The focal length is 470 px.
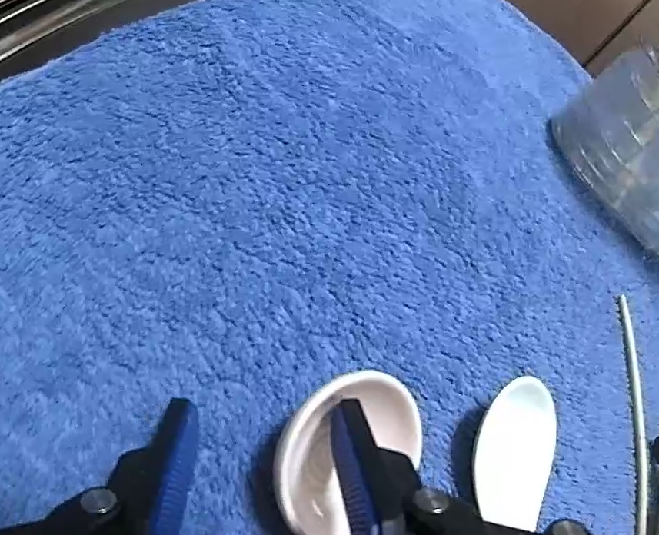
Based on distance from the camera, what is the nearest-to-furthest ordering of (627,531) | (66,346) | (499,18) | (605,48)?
(66,346) → (627,531) → (499,18) → (605,48)

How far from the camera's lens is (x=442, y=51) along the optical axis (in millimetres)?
272

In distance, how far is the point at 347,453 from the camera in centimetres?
10.0

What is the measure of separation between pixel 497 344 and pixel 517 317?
2.1cm

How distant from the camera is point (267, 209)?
158 millimetres

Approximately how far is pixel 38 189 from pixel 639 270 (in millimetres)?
336

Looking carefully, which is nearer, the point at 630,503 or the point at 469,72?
the point at 630,503

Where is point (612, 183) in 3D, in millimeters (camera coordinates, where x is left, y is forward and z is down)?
(-184, 262, -55)

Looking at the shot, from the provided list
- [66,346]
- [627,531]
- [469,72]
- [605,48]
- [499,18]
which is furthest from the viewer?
[605,48]

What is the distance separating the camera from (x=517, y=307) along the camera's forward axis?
0.193m

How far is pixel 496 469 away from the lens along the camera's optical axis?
0.141 metres

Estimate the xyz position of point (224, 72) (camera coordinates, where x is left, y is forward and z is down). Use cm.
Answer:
(4.1, 18.0, -8.1)

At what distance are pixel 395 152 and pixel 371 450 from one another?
139 mm

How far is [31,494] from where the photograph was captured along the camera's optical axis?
89mm

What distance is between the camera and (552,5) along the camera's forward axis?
2.687 ft

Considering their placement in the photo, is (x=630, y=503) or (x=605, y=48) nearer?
(x=630, y=503)

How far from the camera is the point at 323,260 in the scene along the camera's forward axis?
6.23 inches

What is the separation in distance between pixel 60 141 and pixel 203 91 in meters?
0.060

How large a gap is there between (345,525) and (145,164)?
12.7cm

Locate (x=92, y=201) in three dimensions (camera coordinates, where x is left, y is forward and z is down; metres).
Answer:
(0.072, 0.131, -0.021)

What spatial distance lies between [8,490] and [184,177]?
0.361 ft

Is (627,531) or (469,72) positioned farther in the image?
(469,72)

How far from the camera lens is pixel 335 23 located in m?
0.234
